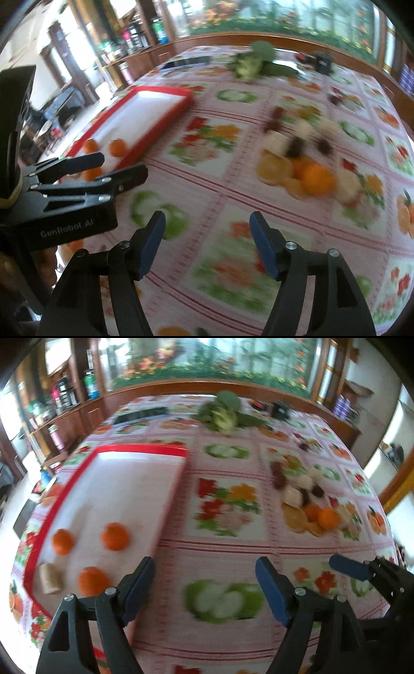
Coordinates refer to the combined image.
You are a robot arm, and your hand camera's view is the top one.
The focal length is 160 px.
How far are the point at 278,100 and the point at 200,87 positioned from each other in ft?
0.56

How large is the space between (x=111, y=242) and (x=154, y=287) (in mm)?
82

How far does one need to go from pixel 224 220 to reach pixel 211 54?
1.814 ft

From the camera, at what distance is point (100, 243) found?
0.539ft

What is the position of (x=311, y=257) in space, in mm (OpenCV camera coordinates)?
(58, 46, 63)

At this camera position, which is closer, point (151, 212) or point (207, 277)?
point (207, 277)

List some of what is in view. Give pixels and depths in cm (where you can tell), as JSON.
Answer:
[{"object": "orange", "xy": [317, 180], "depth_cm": 13.1}, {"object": "tray", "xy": [160, 114]}]

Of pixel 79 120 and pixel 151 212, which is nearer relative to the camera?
pixel 151 212

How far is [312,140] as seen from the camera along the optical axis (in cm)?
18.5

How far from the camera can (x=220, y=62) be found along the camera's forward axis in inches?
15.51

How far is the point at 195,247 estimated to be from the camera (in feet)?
0.48

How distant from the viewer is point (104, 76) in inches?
60.33

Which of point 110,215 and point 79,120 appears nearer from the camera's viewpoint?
point 110,215

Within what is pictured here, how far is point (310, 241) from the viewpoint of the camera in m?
0.12

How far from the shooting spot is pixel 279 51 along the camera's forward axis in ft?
1.29

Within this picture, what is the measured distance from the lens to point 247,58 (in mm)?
294

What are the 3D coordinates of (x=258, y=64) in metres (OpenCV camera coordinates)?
(0.119, -0.242, 0.281)
